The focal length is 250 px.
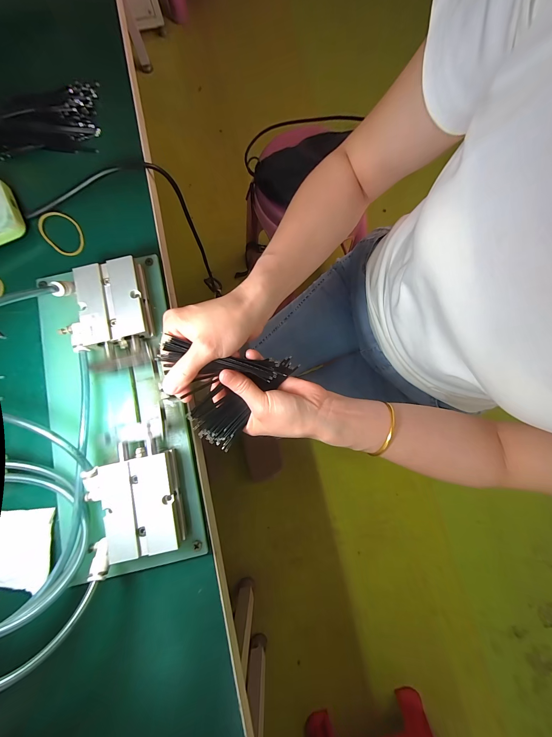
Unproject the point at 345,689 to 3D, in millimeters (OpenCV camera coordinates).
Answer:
(233, 1078, 855)

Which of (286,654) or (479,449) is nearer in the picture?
(479,449)

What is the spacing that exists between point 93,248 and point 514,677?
64.07 inches

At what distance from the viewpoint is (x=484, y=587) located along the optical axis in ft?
2.968

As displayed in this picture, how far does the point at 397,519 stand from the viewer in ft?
3.094

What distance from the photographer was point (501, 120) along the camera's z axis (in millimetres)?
144

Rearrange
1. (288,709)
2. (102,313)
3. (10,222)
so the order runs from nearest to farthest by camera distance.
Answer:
(102,313) → (10,222) → (288,709)

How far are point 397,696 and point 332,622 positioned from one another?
11.18 inches

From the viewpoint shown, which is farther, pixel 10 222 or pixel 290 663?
pixel 290 663

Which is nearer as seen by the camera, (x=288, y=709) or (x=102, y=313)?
(x=102, y=313)

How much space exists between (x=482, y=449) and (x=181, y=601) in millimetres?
493

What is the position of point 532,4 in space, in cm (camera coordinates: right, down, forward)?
(12.2, -17.4, 12.1)

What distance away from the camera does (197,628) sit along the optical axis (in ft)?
1.259

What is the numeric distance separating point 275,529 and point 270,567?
0.380ft

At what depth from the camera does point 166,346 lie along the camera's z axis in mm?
216

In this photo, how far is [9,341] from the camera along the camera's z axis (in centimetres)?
25.0

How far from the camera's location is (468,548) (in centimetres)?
92.9

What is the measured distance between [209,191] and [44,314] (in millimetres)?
1137

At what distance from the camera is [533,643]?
2.823 ft

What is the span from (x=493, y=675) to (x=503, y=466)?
1.213 m

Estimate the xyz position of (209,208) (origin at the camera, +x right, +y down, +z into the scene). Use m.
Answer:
(-0.291, -0.700, 1.115)

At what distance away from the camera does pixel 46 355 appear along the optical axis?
24.6 centimetres

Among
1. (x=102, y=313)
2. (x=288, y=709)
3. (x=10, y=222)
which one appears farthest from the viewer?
(x=288, y=709)
